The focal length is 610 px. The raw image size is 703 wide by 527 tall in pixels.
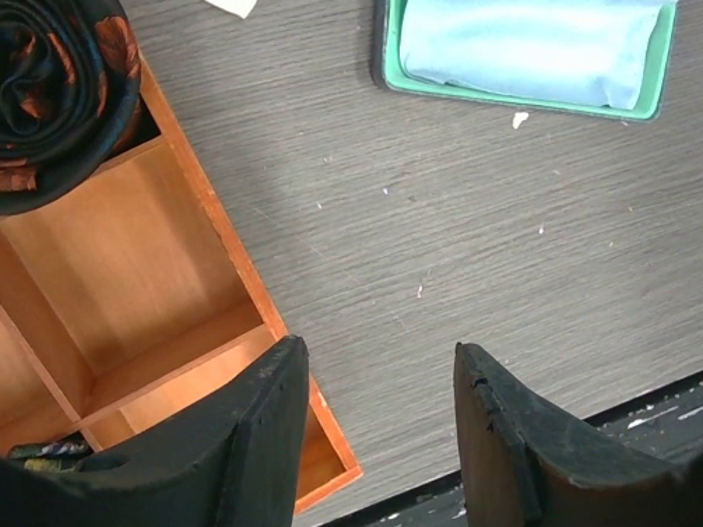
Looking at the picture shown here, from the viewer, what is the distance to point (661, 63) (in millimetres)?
317

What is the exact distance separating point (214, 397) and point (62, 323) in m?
0.203

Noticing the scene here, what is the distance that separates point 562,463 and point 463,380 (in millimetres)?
52

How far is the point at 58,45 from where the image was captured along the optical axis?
0.728 ft

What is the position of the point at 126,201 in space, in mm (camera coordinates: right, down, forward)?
(-100, -27, 275)

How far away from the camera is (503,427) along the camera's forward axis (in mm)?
88

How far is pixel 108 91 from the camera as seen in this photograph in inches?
8.56

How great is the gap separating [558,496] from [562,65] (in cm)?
29.8

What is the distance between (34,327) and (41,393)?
0.166ft

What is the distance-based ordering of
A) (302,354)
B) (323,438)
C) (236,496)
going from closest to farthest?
(236,496), (302,354), (323,438)

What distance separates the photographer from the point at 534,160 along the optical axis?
32.6 centimetres

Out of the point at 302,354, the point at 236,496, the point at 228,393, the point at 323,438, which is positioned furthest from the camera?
the point at 323,438

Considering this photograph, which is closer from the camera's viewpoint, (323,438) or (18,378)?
(18,378)

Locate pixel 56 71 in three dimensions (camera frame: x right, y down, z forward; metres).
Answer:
(-0.108, -0.070, 0.229)

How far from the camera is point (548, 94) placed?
12.34 inches

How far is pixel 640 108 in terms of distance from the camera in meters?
0.325

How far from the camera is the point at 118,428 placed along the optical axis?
0.916 ft

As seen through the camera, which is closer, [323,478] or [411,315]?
[323,478]

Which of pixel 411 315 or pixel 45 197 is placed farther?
pixel 411 315

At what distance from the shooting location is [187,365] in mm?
254

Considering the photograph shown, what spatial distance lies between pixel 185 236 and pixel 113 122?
0.280ft

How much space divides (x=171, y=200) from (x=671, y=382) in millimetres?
332

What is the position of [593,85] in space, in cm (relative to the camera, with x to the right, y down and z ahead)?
(13.0, -9.5, 31.9)
